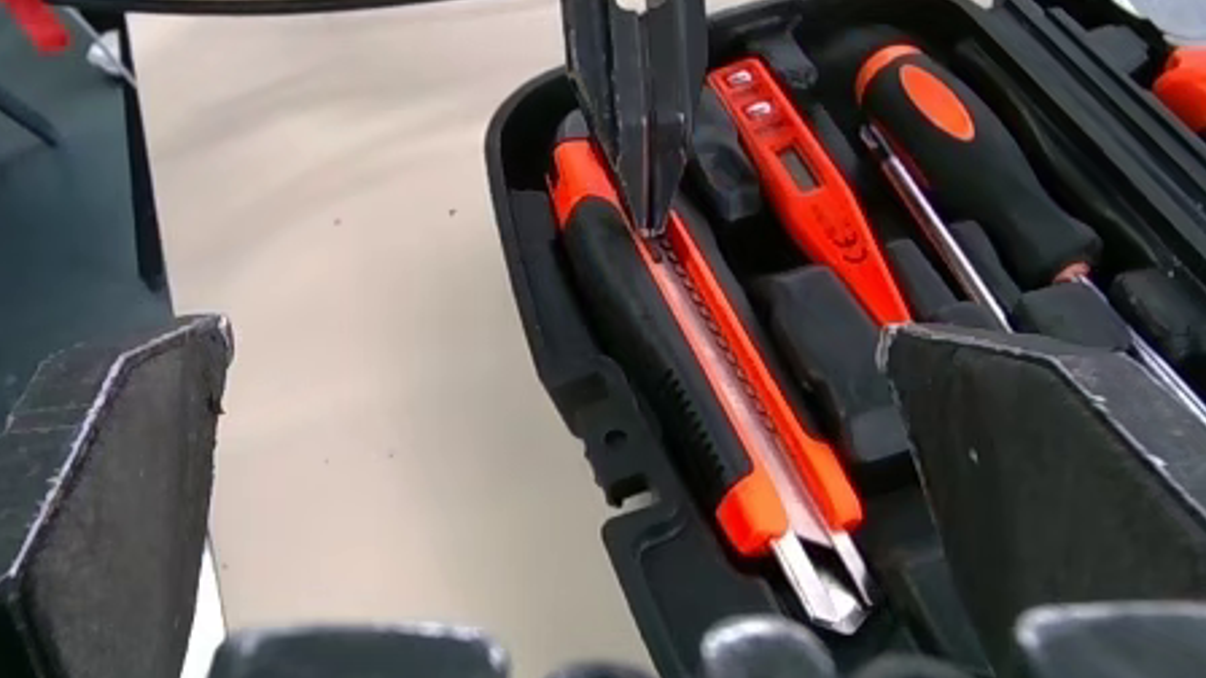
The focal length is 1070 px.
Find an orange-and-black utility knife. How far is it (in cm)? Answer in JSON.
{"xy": [773, 485], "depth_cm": 21.2}
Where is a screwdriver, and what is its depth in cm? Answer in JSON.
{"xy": [927, 111], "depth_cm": 26.3}
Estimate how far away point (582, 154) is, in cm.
27.0
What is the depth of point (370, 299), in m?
0.29
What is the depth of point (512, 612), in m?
0.23
